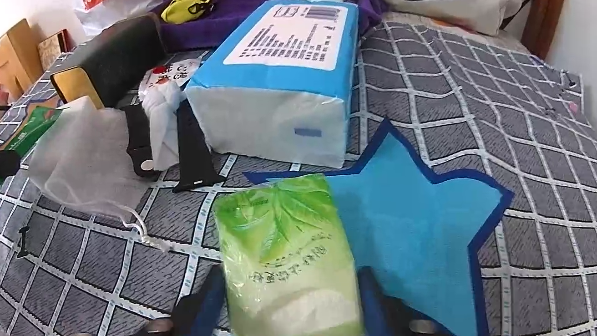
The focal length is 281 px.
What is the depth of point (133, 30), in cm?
22.4
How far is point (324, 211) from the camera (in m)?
0.121
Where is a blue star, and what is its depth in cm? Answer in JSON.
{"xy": [417, 236], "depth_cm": 13.4}
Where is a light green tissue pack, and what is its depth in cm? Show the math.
Location: (291, 268)
Edges: (226, 283), (353, 262)
Span in the image = √((353 − 226)² + (283 − 262)²) = 129 px
Actual span ≈ 5.2 cm
Distance = focal length × actual span ÷ span in the image = 281 × 5.2 ÷ 129 = 11.3 cm
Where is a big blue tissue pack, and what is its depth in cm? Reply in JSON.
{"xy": [281, 81], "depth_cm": 13.3}
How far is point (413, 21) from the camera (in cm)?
32.7
